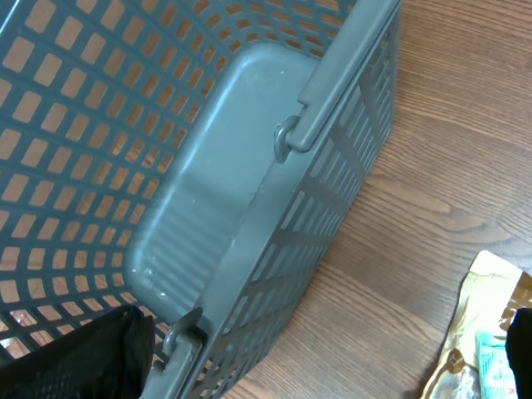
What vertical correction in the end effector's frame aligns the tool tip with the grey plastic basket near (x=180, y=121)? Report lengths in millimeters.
down: 35 millimeters
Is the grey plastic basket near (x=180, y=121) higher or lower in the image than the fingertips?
higher
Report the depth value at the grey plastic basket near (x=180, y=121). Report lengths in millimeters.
about 440 millimeters
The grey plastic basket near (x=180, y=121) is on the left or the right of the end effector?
left
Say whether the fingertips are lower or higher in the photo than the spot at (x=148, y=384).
higher
